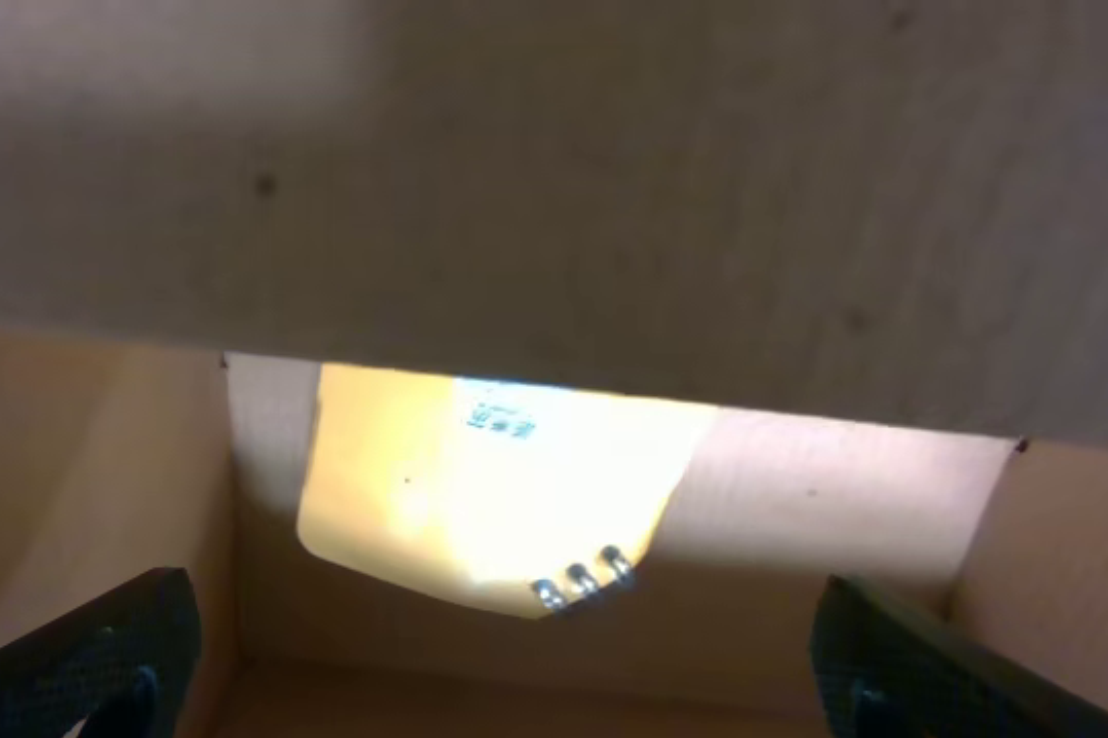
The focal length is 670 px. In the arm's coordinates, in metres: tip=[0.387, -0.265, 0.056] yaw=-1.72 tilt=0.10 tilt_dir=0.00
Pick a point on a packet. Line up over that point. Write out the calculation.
Packet: at (490, 494)
Spot straight below the gripper: (497, 454)
Gap right in the picture ≈ -0.001 m
Gap up in the picture ≈ -0.010 m
Picture right, in the arm's axes = (cos(yaw), sin(yaw)) = (cos(-1.72), sin(-1.72)) = (-0.149, -0.989)
Picture up, in the arm's axes = (-sin(yaw), cos(yaw)) = (0.989, -0.149)
Move = gap right × picture right + gap up × picture up = -0.001 × (-0.149, -0.989) + (-0.010) × (0.989, -0.149) = (-0.010, 0.002) m
Goal = tip + move = (0.387, -0.265) + (-0.010, 0.002) = (0.377, -0.263) m
Length of the move = √((-0.010)² + 0.002²) = 0.010 m
Already lined up (within 0.02 m)? 0.010 < 0.02, so yes
